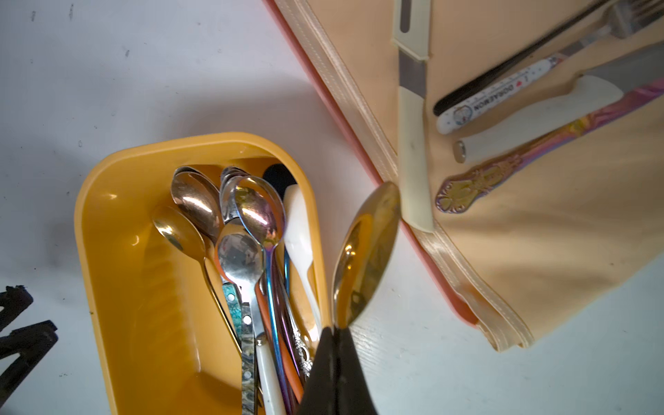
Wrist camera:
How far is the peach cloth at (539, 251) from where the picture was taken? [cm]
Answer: The depth is 16.8 cm.
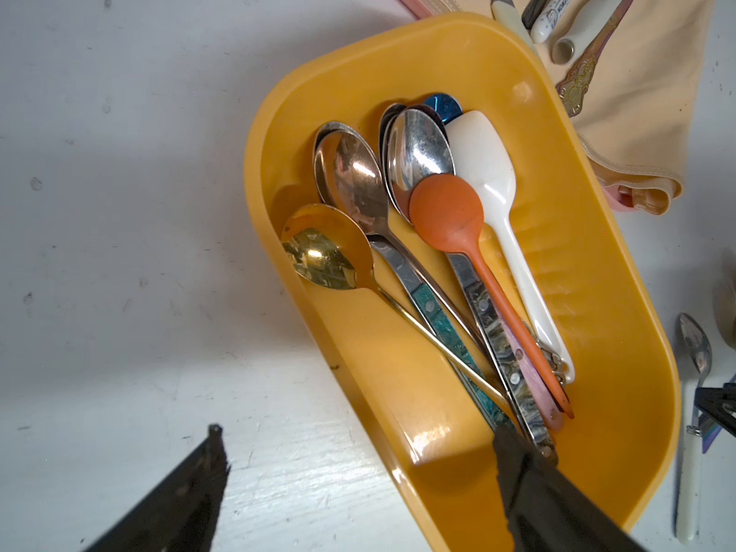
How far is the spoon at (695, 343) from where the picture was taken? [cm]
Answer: The depth is 29.7 cm.
